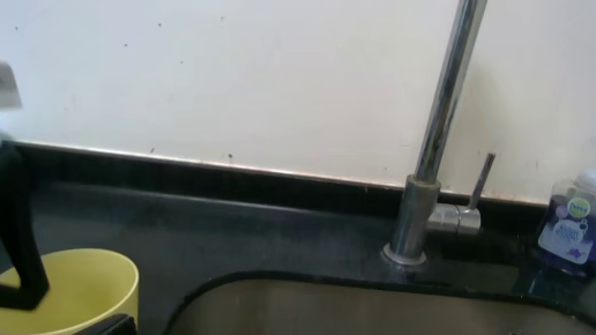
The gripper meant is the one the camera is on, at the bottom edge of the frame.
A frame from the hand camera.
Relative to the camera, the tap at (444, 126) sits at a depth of 389 mm.
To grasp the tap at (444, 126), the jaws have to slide right.
